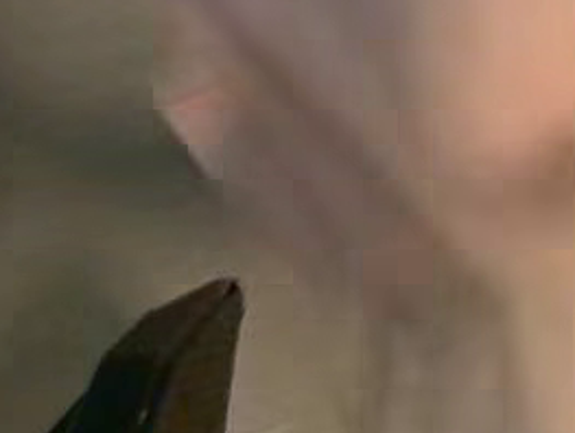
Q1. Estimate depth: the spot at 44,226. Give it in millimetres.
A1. about 876 mm

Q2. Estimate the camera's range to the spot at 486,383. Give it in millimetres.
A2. about 291 mm

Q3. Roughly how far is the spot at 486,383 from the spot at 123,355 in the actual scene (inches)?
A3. about 9 in

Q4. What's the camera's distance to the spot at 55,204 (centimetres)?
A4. about 88 cm

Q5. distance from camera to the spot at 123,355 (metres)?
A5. about 0.09 m

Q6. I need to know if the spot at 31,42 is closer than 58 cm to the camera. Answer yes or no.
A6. no

